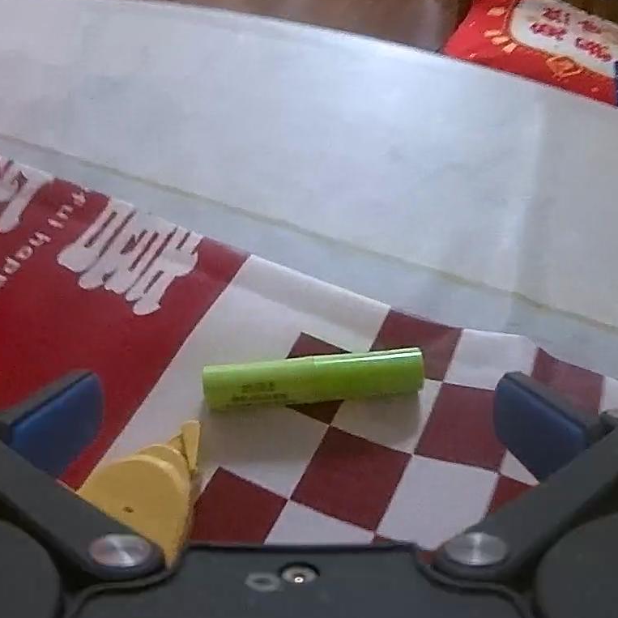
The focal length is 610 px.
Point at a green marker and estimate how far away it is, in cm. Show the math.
Location: (355, 376)
Opposite edges: (203, 388), (424, 369)
Apparent size = √((424 - 203)² + (388 - 369)²) = 222 px
Actual size ≈ 8.0 cm
Depth = focal length · actual size / apparent size = 610 · 8.0 / 222 = 22.0 cm
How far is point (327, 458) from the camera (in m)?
0.204
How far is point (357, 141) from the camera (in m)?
0.327
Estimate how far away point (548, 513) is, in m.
0.063
